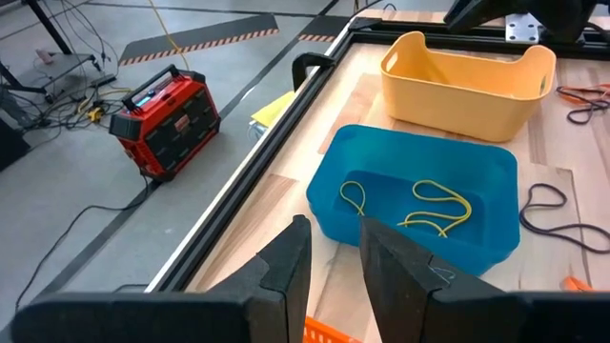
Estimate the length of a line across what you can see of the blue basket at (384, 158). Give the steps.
Real size ≈ 18.7 cm
Edge pixels: (311, 183), (518, 216)
Size in pixels = sqrt((518 - 311)^2 + (216 - 183)^2) = 210 px
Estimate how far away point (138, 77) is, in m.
2.54
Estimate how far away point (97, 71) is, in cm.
269.0
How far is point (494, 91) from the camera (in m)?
0.47
